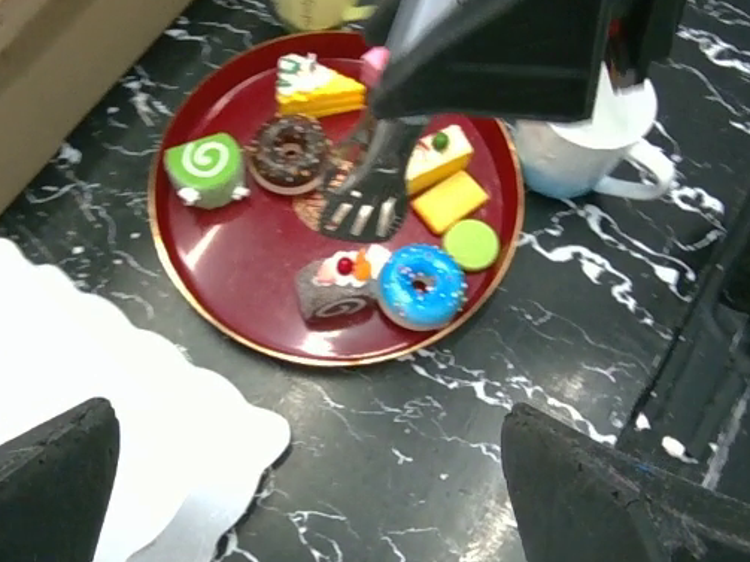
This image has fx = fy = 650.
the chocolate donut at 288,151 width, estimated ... 6.1 cm
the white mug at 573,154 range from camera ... 48.1 cm
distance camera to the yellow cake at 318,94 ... 53.8 cm
